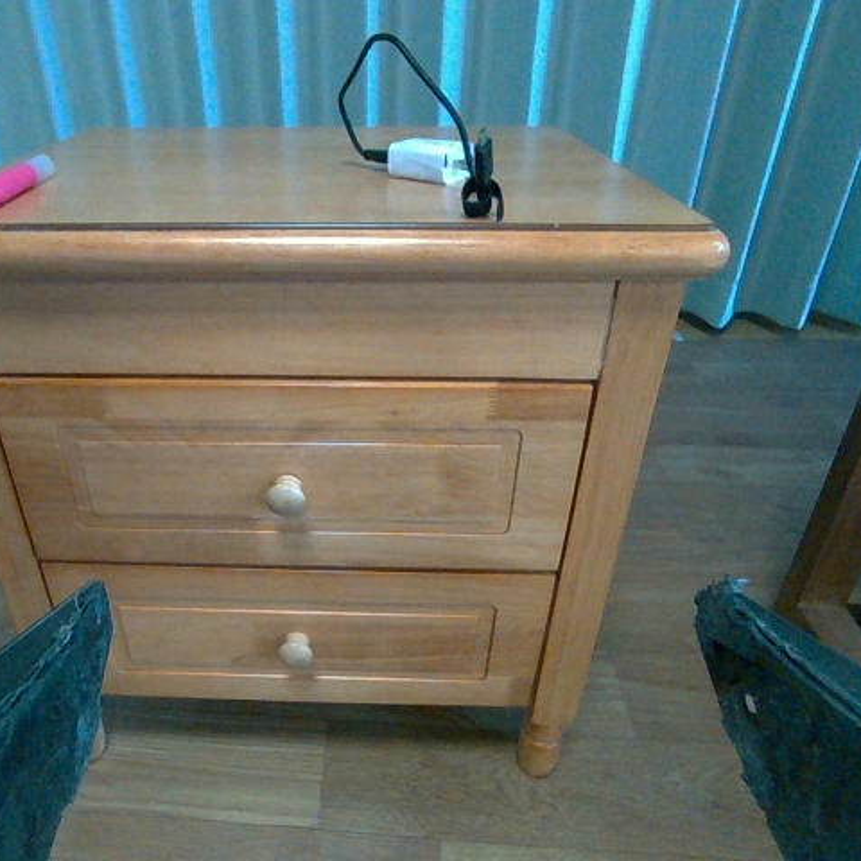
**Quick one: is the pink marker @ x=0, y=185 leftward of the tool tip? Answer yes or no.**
Yes.

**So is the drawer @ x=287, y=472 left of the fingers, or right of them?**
Pretty sure it's left.

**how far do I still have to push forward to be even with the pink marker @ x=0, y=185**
The pink marker @ x=0, y=185 is 37.3 cm ahead.

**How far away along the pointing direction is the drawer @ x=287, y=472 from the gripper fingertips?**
It's 31.5 cm.

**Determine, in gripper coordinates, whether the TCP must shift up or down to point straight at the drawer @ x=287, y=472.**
Move down.

